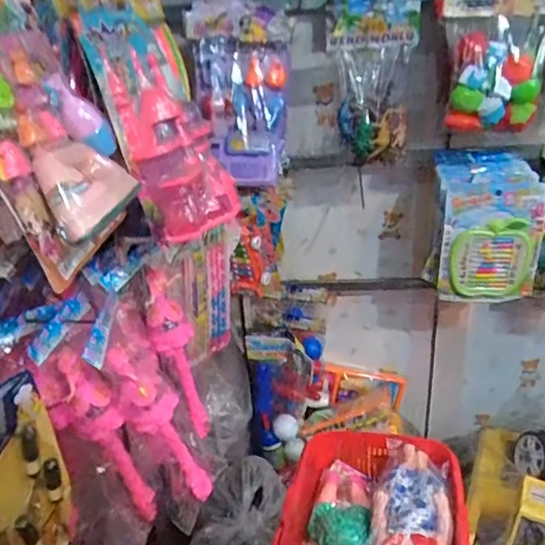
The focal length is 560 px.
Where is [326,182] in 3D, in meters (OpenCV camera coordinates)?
(0.146, -0.244, 1.525)

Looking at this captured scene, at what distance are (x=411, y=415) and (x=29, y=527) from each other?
1.410 m

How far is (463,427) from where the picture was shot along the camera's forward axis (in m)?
1.858

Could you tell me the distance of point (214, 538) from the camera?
1115 mm

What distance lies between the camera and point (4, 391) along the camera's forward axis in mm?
641

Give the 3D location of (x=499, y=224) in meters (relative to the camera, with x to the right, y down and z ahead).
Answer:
(0.504, -0.106, 1.242)

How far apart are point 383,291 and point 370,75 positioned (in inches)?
26.38

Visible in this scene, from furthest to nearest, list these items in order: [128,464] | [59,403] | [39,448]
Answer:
[128,464], [59,403], [39,448]

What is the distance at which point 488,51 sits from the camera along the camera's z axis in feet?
3.385

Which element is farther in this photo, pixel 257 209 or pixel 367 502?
pixel 257 209

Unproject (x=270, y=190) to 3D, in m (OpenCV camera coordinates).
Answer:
(-0.004, -0.196, 1.353)

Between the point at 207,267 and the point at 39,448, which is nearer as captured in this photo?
the point at 39,448

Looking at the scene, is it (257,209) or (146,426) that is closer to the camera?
(146,426)

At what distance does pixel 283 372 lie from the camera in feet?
4.990

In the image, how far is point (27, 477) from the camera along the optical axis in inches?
26.08

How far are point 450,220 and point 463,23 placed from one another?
42.0 cm

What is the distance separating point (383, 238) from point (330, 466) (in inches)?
29.25

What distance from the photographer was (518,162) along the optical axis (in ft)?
4.361

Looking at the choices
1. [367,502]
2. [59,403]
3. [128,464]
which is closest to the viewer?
[59,403]

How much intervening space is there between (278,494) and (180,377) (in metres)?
0.357

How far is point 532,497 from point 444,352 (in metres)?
0.497

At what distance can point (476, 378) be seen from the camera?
1781 mm

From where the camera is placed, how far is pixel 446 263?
1.307 meters
